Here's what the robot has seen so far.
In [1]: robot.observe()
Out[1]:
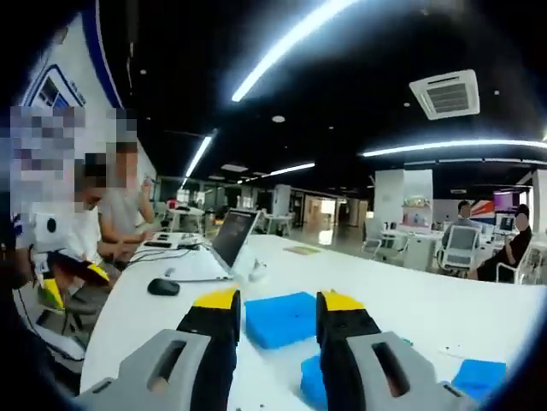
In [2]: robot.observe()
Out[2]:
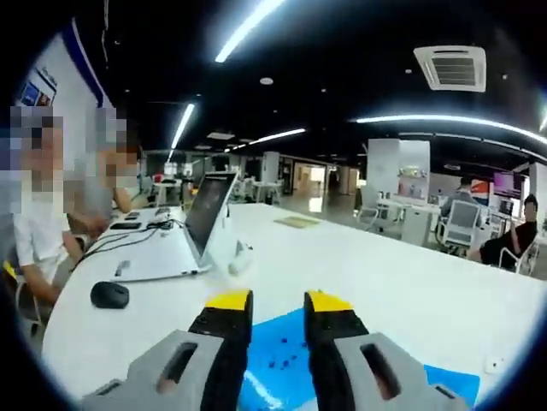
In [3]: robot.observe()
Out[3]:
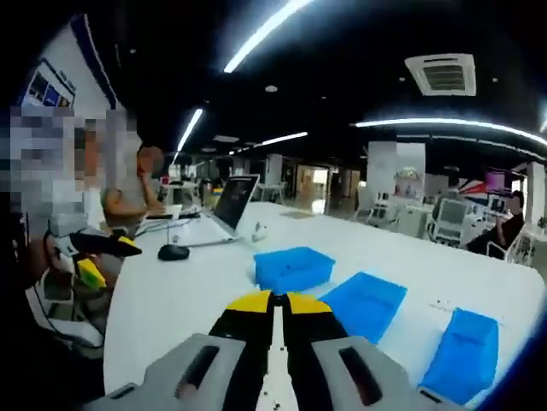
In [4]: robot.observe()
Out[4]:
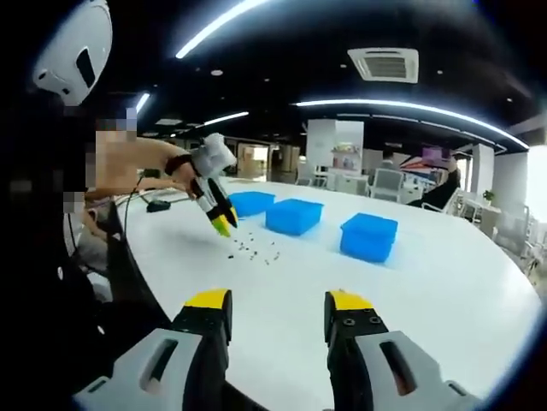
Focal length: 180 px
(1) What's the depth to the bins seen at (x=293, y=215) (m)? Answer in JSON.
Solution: {"value_m": 0.44}
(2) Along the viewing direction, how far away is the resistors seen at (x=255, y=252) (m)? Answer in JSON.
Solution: {"value_m": 0.35}
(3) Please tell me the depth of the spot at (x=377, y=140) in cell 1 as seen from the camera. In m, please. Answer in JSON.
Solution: {"value_m": 3.00}
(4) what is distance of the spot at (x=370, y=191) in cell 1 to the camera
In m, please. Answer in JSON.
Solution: {"value_m": 4.65}
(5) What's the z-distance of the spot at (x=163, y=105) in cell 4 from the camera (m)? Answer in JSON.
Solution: {"value_m": 3.47}
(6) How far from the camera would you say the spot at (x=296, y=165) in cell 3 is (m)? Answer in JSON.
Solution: {"value_m": 4.75}
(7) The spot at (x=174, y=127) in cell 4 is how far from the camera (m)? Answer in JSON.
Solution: {"value_m": 4.40}
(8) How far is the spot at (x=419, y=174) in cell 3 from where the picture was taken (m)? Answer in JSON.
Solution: {"value_m": 2.83}
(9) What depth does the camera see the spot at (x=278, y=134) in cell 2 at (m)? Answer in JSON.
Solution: {"value_m": 4.52}
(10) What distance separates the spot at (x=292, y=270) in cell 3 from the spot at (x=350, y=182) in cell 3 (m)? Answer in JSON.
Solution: {"value_m": 4.40}
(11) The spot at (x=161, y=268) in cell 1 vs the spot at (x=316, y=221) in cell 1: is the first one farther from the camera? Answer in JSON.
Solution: {"value": false}
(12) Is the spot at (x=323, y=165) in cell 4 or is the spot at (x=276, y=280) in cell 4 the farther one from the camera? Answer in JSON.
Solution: {"value": "spot at (x=323, y=165) in cell 4"}
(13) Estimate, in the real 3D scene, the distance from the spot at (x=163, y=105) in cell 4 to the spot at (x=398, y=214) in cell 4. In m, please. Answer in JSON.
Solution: {"value_m": 5.23}
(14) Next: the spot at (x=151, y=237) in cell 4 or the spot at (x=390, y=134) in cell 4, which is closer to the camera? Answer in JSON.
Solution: {"value": "spot at (x=151, y=237) in cell 4"}
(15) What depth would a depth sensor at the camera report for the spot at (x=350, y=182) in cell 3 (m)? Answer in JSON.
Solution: {"value_m": 4.38}
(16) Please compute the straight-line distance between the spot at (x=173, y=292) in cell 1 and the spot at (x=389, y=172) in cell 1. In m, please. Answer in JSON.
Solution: {"value_m": 5.48}
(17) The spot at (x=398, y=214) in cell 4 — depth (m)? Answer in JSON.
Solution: {"value_m": 0.69}
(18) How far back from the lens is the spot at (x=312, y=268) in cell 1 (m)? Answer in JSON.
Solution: {"value_m": 0.79}
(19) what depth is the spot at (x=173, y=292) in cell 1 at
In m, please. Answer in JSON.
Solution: {"value_m": 0.39}
